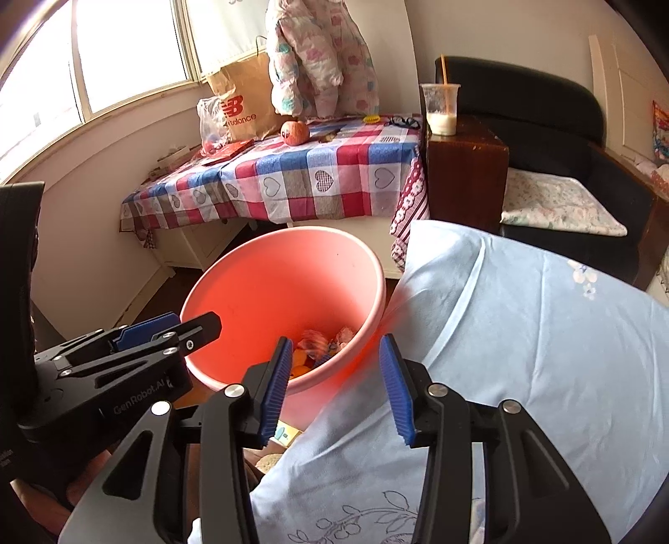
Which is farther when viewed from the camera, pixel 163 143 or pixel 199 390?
pixel 163 143

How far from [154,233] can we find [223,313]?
3.443 feet

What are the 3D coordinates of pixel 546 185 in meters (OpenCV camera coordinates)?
(0.664, -0.284, 0.569)

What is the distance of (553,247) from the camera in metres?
0.453

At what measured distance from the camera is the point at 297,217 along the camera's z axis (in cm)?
70.7

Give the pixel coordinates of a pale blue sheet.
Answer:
(523, 335)

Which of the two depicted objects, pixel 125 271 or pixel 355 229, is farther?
pixel 125 271

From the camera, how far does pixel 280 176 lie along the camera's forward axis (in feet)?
2.075

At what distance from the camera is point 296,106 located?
0.668m

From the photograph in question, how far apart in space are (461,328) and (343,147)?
50.5cm

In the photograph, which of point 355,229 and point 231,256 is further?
point 355,229

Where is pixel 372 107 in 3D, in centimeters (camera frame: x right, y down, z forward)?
(14.6, -65.9, 84.7)

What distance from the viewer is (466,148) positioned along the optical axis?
1.410 ft

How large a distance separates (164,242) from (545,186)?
61.57 inches

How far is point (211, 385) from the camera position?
180 mm

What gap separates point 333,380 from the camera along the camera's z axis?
19.7 cm

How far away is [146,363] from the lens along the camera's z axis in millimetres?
76

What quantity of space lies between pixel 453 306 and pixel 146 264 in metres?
1.444
